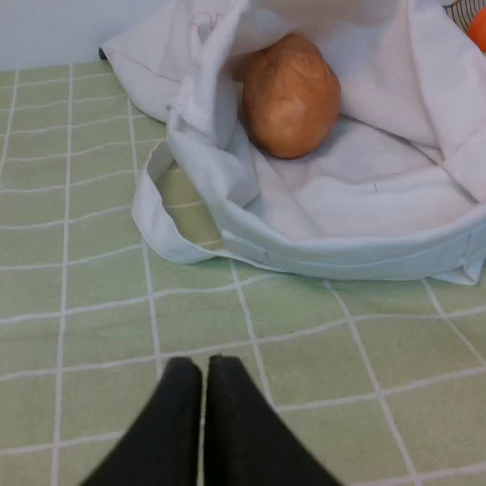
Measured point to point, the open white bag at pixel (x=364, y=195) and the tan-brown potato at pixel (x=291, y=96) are 0.075 m apart.
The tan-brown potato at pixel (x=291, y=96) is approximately 0.063 m in width.
